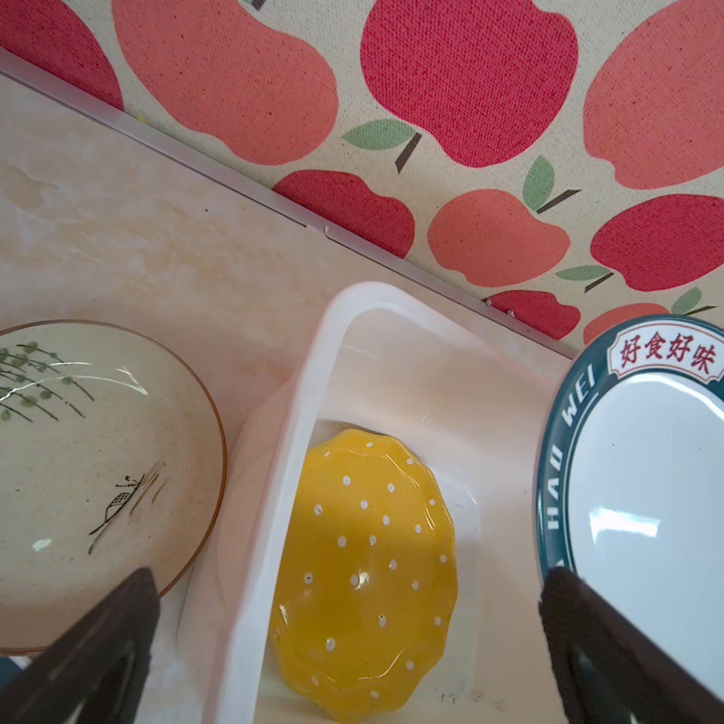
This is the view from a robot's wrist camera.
Q: What forward advance puts the fingertips level with the cream plant-print plate at pixel (44, 463) in inches? No need to be exact. Don't use digits.
A: Five inches
Q: Horizontally speaking, is the yellow plate at pixel (367, 581) right of the tool tip? (Y/N)
A: Y
Q: If I wanted my jaws lined up with the cream plant-print plate at pixel (44, 463), how far would I slide sideways in inches? No need to be exact. Don't use digits.
A: Left: eight inches
Q: What is the distance that the fingertips are from the lettered plate at pixel (688, 476) in inches? No need to be exact. Don't use digits.
A: Eight inches
Q: How far forward until the jaws are level with the yellow plate at pixel (367, 581) in inches? No need to be exact. Don't use digits.
A: Five inches
